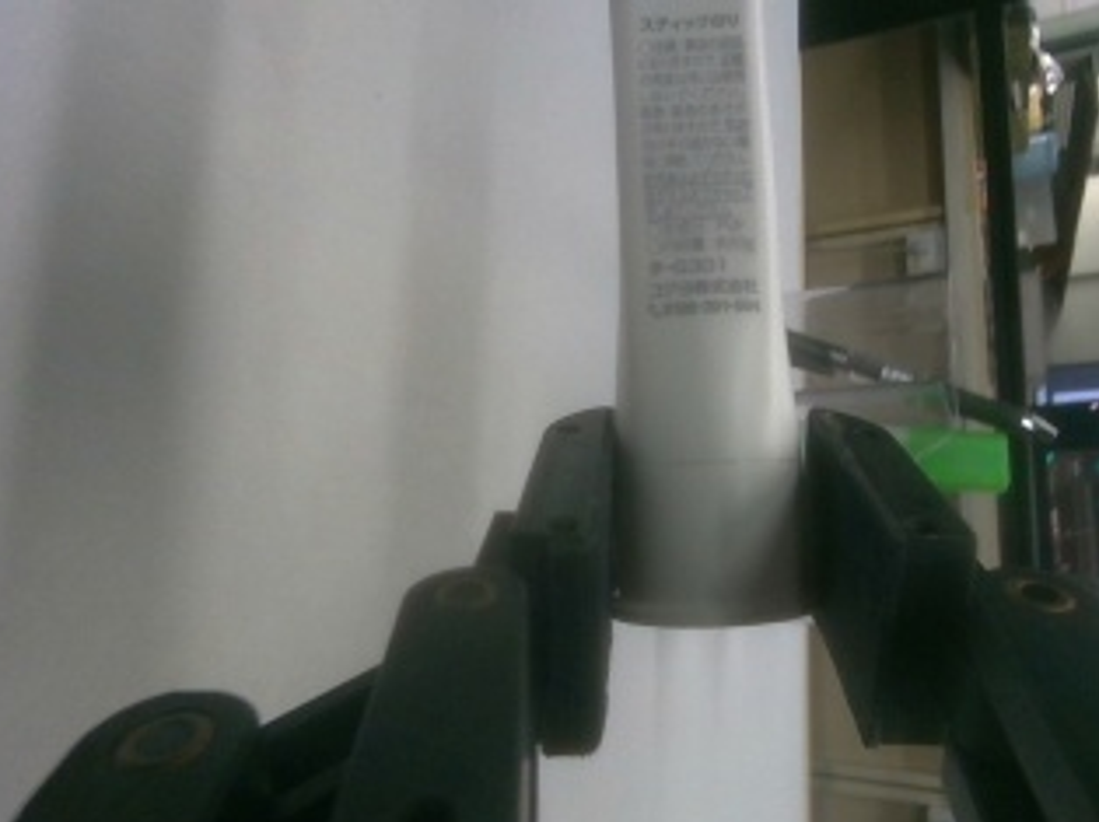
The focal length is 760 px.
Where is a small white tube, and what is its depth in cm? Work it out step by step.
Location: (701, 50)
Edge pixels: (626, 313), (783, 312)
Apparent size = √((783 - 626)² + (313 - 312)²) = 157 px
True size ≈ 1.7 cm
Depth = focal length × true size / apparent size = 760 × 1.7 / 157 = 8.2 cm
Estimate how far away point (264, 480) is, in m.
0.132
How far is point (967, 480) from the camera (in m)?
0.295
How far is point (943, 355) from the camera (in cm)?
26.5
